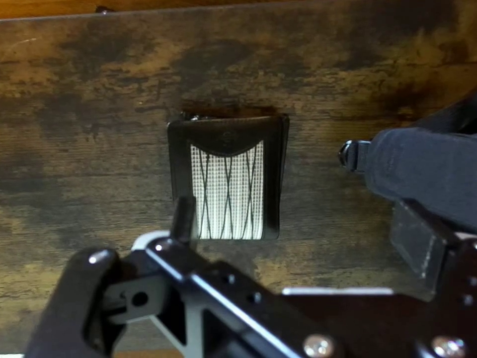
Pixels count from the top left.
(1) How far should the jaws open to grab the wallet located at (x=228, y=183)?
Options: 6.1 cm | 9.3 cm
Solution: 9.3 cm
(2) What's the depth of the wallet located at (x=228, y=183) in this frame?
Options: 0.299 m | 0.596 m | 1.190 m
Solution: 0.299 m
